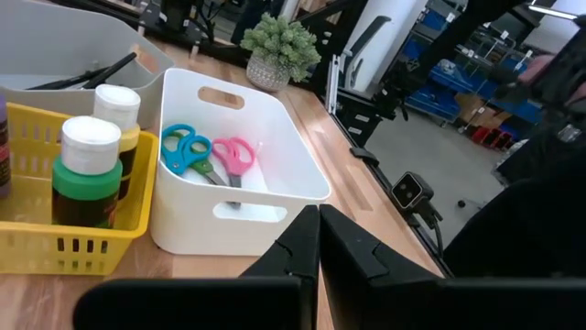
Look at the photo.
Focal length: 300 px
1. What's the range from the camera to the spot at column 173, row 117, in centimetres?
35.0 cm.
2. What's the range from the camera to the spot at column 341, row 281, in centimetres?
7.5 cm.
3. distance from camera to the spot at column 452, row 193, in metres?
2.962 m.
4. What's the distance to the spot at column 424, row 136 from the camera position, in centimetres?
425.7 cm.
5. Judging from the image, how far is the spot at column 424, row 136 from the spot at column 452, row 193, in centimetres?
150.7 cm.
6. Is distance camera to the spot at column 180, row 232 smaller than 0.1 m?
Nope.
